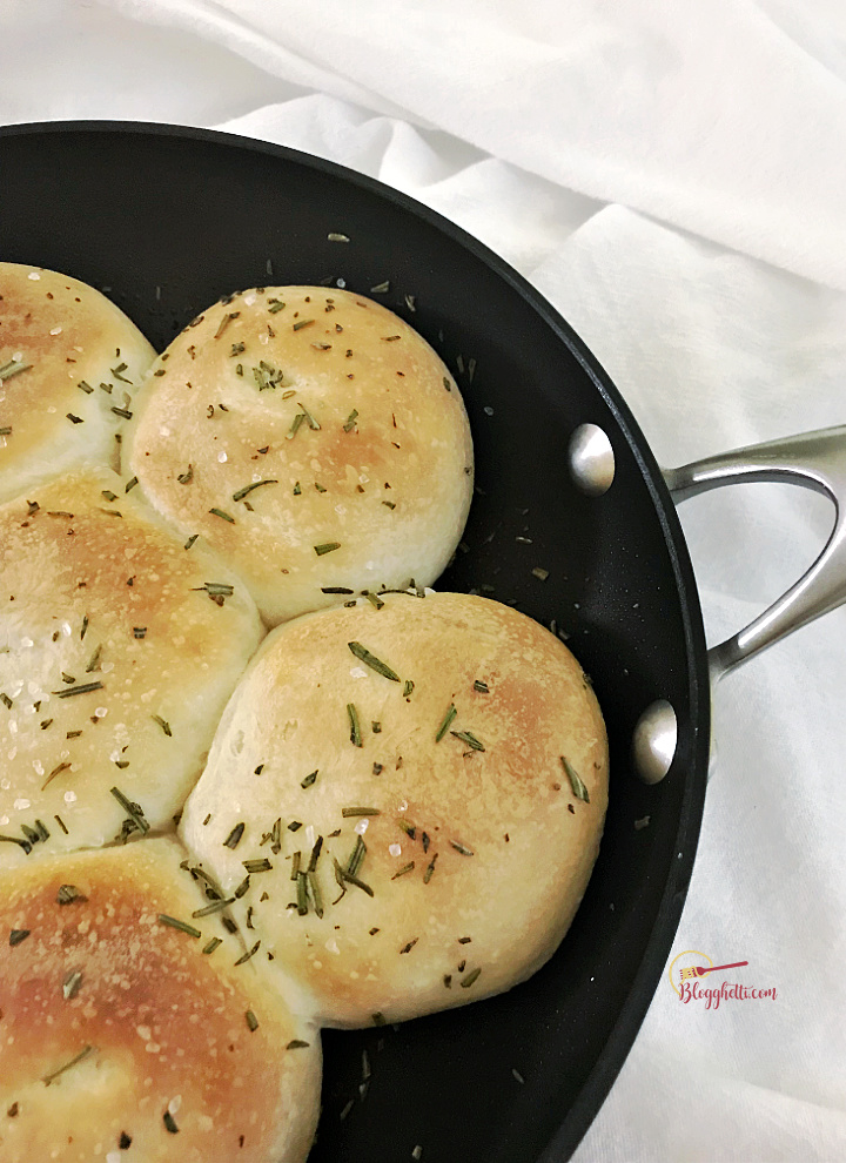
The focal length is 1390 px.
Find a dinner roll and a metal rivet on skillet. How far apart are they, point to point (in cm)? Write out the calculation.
Dinner roll: at (407, 802), depth ≈ 26.1 cm
Metal rivet on skillet: at (655, 741), depth ≈ 27.9 cm
Gap across the image ≈ 5.0 cm
Depth gap = 27.9 - 26.1 = 1.8 cm
Total distance = √(gap across the image² + depth gap²) = √(5.0² + 1.8²) = 5.3 cm
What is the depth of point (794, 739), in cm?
32.7
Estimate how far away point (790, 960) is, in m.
0.311
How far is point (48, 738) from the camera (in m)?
0.271
